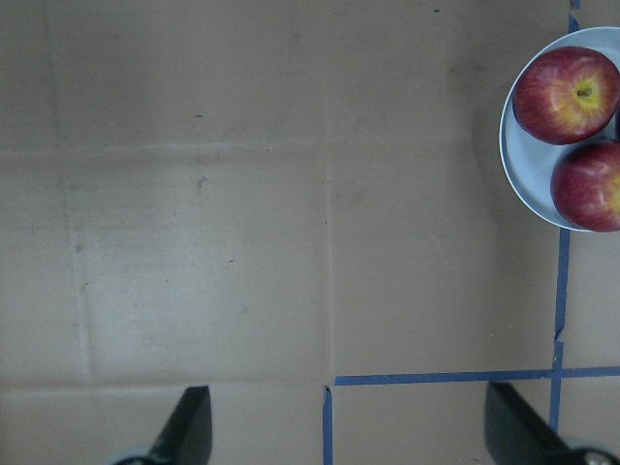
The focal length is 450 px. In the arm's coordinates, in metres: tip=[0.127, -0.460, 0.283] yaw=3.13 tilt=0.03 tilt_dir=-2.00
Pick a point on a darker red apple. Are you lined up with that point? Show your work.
Darker red apple: pixel (567, 92)
Spot straight below the gripper: (323, 270)
Offset right in the image ~ 0.190 m
Offset up in the image ~ 0.149 m
Image right, in the arm's axes = (cos(yaw), sin(yaw)) = (cos(3.13), sin(3.13)) = (-1.000, 0.012)
Image up, in the arm's axes = (-sin(yaw), cos(yaw)) = (-0.012, -1.000)
Move = offset right * image right + offset up * image up = 0.190 * (-1.000, 0.012) + 0.149 * (-0.012, -1.000) = (-0.192, -0.147) m
Goal = tip + move = (0.127, -0.460) + (-0.192, -0.147) = (-0.065, -0.607) m
Length of the move = sqrt((-0.192)**2 + (-0.147)**2) = 0.242 m
Lined up (within 0.02 m)? 0.242 >= 0.02, so no
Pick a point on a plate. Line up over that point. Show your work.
Plate: pixel (530, 159)
Spot straight below the gripper: (323, 270)
Offset right in the image ~ 0.194 m
Offset up in the image ~ 0.102 m
Image right, in the arm's axes = (cos(yaw), sin(yaw)) = (cos(3.13), sin(3.13)) = (-1.000, 0.012)
Image up, in the arm's axes = (-sin(yaw), cos(yaw)) = (-0.012, -1.000)
Move = offset right * image right + offset up * image up = 0.194 * (-1.000, 0.012) + 0.102 * (-0.012, -1.000) = (-0.195, -0.100) m
Goal = tip + move = (0.127, -0.460) + (-0.195, -0.100) = (-0.068, -0.560) m
Length of the move = sqrt((-0.195)**2 + (-0.100)**2) = 0.219 m
Already lined up (within 0.02 m)? 0.219 >= 0.02, so no
